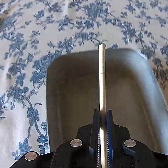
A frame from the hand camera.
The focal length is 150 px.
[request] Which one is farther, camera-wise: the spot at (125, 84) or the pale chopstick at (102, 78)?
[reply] I'd go with the spot at (125, 84).
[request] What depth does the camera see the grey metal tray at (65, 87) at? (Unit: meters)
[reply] Close to 0.209 meters.
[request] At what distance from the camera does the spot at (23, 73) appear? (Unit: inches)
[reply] Roughly 9.1 inches from the viewpoint.
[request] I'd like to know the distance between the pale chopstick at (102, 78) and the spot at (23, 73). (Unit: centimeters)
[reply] Just about 15.8 centimeters.
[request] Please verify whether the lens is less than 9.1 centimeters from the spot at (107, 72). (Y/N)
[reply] N
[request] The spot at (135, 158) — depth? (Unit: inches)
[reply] Maybe 2.7 inches.
